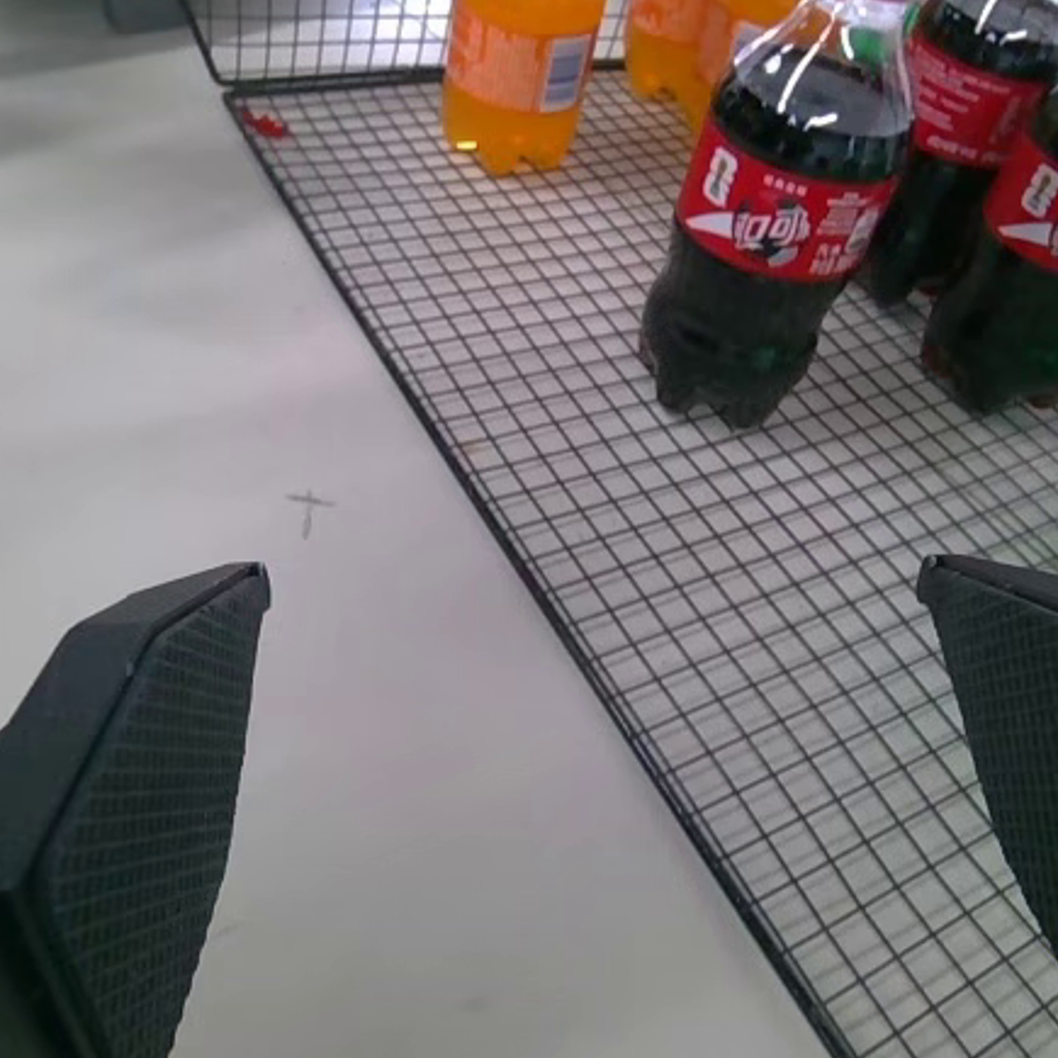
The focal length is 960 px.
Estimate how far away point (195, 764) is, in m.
0.08
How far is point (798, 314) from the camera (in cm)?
30.7
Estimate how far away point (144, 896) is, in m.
0.07
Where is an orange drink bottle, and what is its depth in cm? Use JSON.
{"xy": [529, 10], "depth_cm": 37.0}
